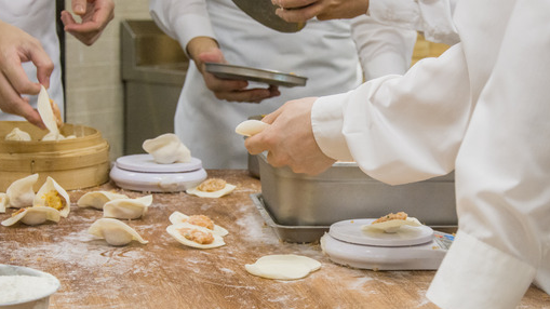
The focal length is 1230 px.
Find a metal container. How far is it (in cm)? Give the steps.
Pixel: (351, 197)
Endpoints: (263, 192), (455, 201)
Span in pixels = sqrt((455 - 263)^2 + (201 - 192)^2) = 192 px
True span ≈ 26.8 cm
Distance = focal length * true span / span in pixels = 1230 * 26.8 / 192 = 171.7 cm
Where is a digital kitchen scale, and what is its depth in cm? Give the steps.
Pixel: (385, 246)
Endpoints: (320, 242), (446, 250)
Span in pixels = sqrt((446 - 320)^2 + (250 - 242)^2) = 126 px
True span ≈ 16.5 cm
Distance = focal length * true span / span in pixels = 1230 * 16.5 / 126 = 161.1 cm
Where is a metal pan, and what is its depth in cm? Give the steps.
Pixel: (254, 75)
Endpoints: (204, 67), (306, 82)
Span in pixels = sqrt((306 - 204)^2 + (82 - 67)^2) = 103 px
True span ≈ 17.2 cm
Distance = focal length * true span / span in pixels = 1230 * 17.2 / 103 = 205.4 cm
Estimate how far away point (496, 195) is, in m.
1.21
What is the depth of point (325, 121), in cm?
150.5
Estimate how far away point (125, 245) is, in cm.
164.5
